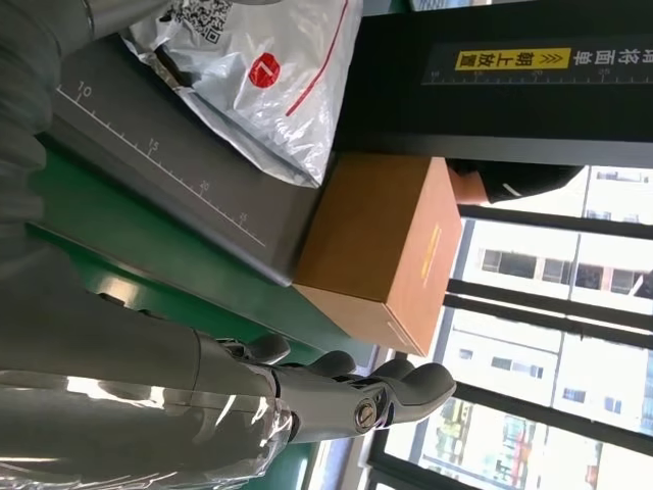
Give the depth of the cardboard box at [386, 246] relative to the camera. -> It's roughly 458 millimetres from the lens.
Compared with the point at [341, 294], is the point at [300, 157] closer to the camera? Answer yes or no. -> yes
Can you tell if the point at [600, 88] is more than 490 millimetres away from the camera? Answer yes or no. -> no
Tell me which of the point at [85, 222] and the point at [575, 94] is more distant from the lens. -> Farther: the point at [575, 94]
Q: distance between the cardboard box at [386, 246] and the point at [300, 157]? -> Around 163 millimetres, point to point.
